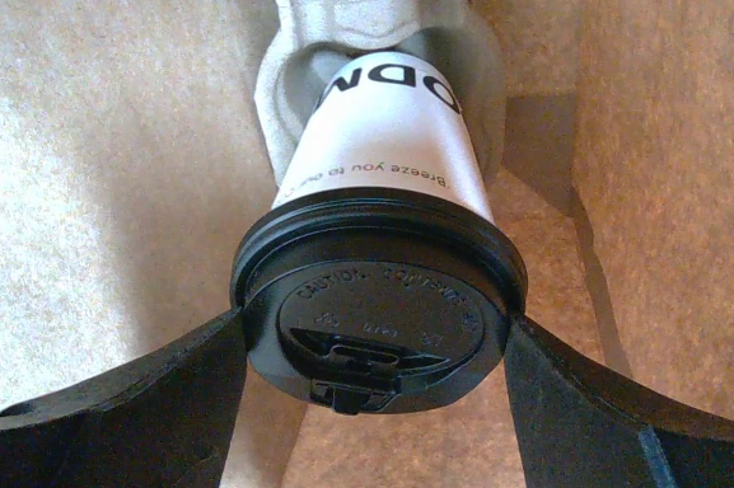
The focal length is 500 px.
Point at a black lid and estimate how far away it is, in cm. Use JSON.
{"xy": [380, 294], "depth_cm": 12.4}
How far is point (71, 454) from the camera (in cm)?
6.7
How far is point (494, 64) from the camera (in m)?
0.228
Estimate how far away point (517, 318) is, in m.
0.133
